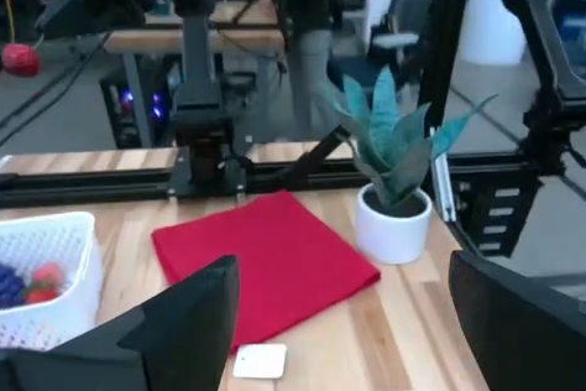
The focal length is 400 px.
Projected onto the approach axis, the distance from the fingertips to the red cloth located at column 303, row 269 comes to 35.2 cm.
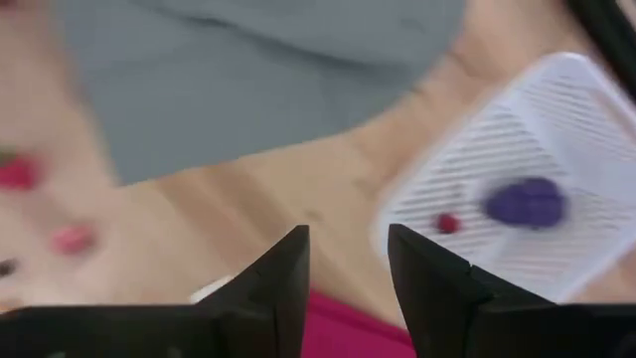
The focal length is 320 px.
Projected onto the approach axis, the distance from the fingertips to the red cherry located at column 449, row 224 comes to 18.5 cm.
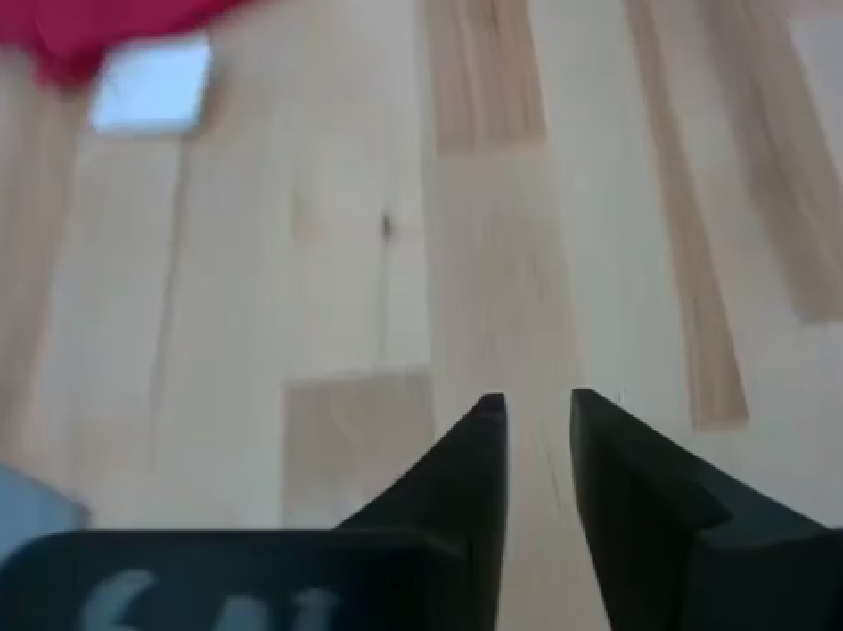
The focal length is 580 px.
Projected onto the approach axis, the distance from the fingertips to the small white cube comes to 14.1 cm.
